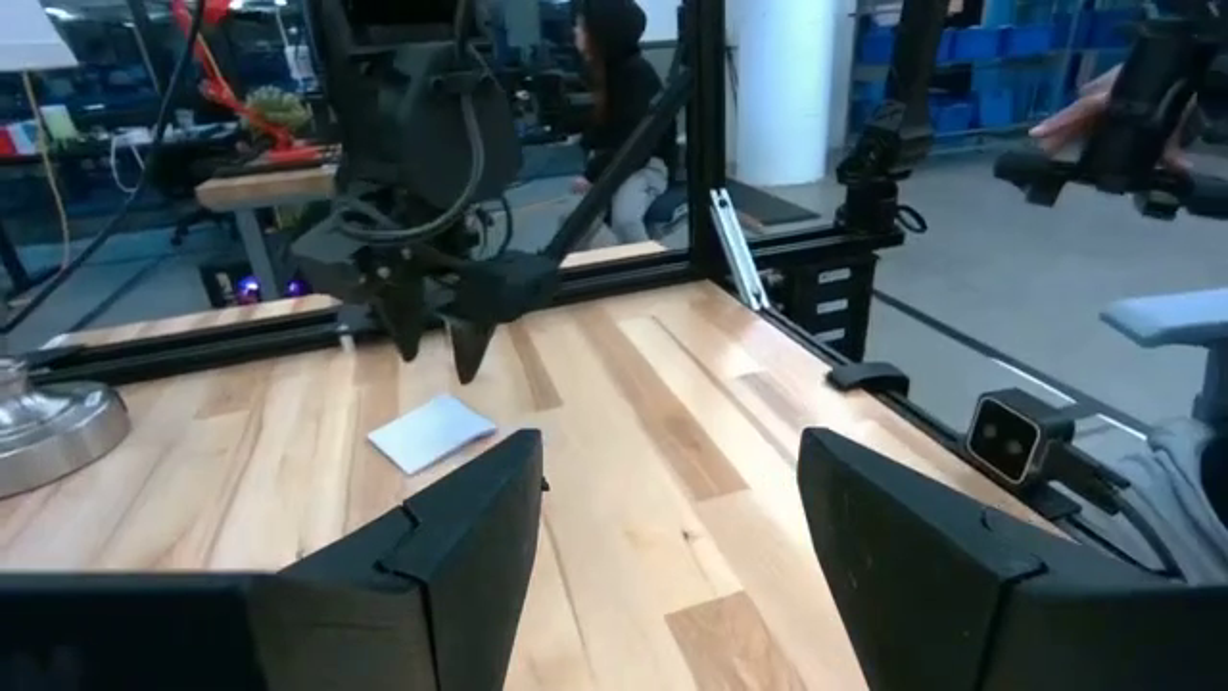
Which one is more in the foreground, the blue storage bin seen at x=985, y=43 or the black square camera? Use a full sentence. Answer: Weighing the blue storage bin seen at x=985, y=43 against the black square camera for camera distance, the nearer is the black square camera.
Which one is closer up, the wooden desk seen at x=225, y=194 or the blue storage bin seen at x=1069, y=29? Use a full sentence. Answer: The wooden desk seen at x=225, y=194 and the blue storage bin seen at x=1069, y=29 differ in depth, and the closer of them is the wooden desk.
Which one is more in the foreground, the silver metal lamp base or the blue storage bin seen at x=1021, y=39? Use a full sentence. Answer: In this photo, of the silver metal lamp base and the blue storage bin seen at x=1021, y=39, the one closer to the camera is the silver metal lamp base.
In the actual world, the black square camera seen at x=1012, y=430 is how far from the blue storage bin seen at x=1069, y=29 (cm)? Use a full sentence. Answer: The vector from the black square camera seen at x=1012, y=430 to the blue storage bin seen at x=1069, y=29 has a length of 607.3 cm.
